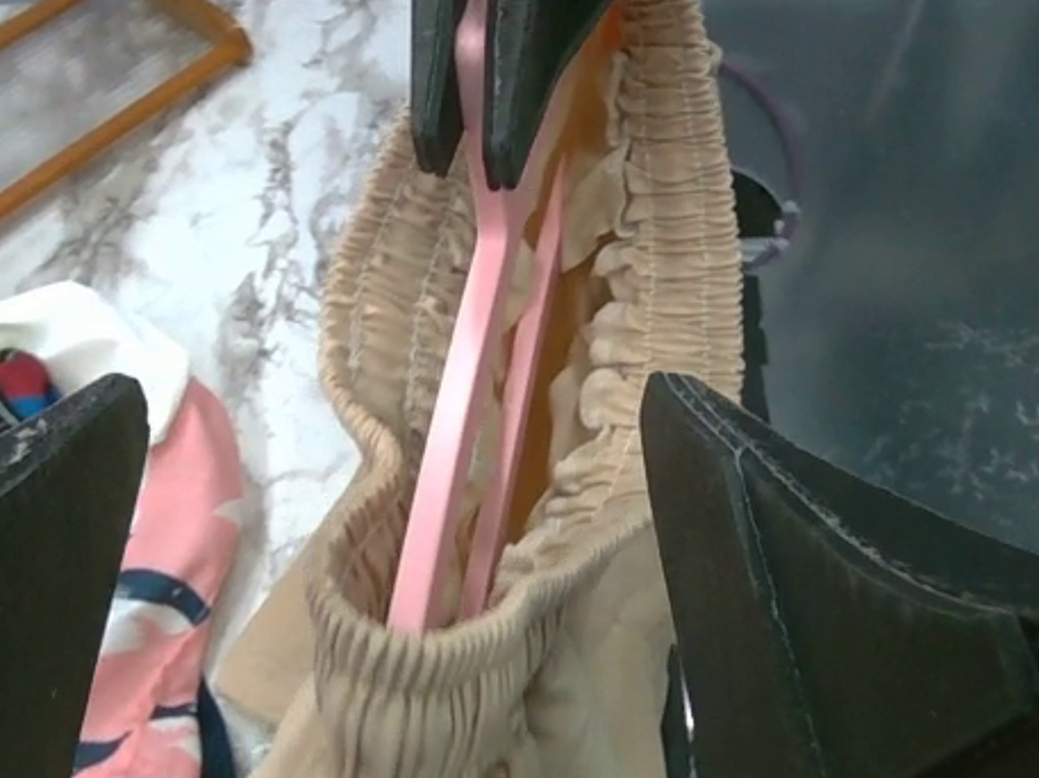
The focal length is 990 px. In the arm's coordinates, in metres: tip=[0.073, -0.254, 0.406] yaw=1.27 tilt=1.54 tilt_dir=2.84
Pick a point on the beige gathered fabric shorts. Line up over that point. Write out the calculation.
Beige gathered fabric shorts: at (667, 171)
Going straight down, the gripper lands at: (420, 499)
Offset right in the image ≈ 0.068 m
Offset up in the image ≈ 0.126 m
Image right, in the arm's axes = (cos(yaw), sin(yaw)) = (cos(1.27), sin(1.27)) = (0.296, 0.955)
Image up, in the arm's axes = (-sin(yaw), cos(yaw)) = (-0.955, 0.296)
Move = offset right * image right + offset up * image up = 0.068 * (0.296, 0.955) + 0.126 * (-0.955, 0.296) = (-0.100, 0.102) m
Target = tip + move = (0.073, -0.254) + (-0.100, 0.102) = (-0.027, -0.152) m
Length of the move = sqrt((-0.100)^2 + 0.102^2) = 0.143 m
Lined up to begin with (within 0.02 m)? 0.143 >= 0.02, so no
